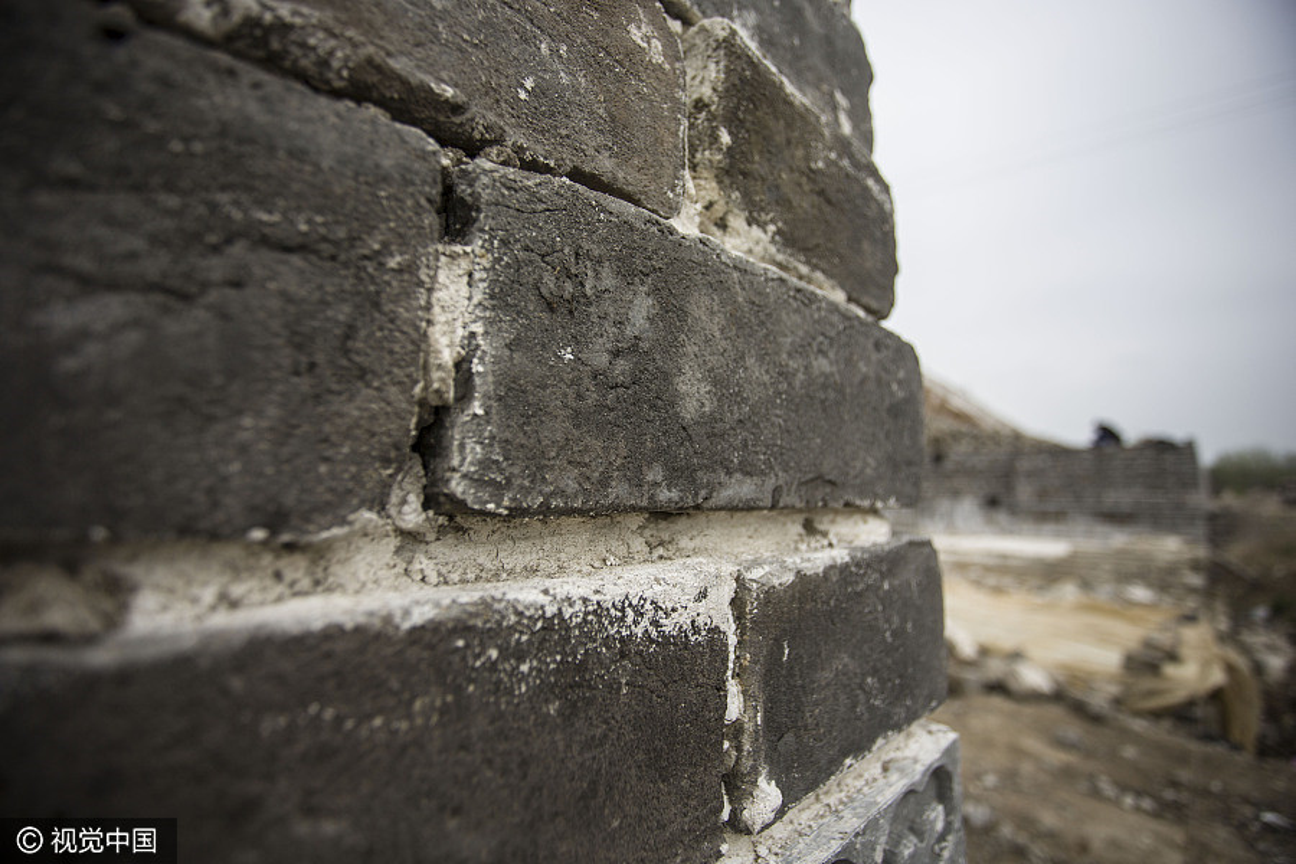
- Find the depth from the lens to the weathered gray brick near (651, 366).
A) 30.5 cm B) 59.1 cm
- A)
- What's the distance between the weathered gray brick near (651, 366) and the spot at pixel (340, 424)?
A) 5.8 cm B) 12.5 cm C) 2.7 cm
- B)
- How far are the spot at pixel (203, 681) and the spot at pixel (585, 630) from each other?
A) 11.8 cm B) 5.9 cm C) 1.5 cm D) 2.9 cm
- A)
